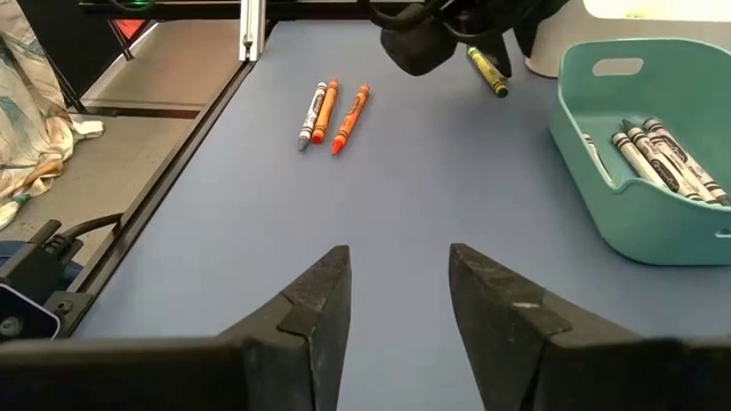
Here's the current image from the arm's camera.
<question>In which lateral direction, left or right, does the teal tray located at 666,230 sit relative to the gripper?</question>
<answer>right</answer>
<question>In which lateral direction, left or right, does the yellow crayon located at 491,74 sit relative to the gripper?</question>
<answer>right</answer>
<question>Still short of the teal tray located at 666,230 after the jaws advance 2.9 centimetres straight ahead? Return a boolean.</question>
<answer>true</answer>
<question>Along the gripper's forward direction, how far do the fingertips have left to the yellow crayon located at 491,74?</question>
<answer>Roughly 25.4 centimetres.</answer>
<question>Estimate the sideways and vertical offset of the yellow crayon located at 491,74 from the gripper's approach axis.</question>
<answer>Right by 10.3 centimetres, up by 4.8 centimetres.</answer>
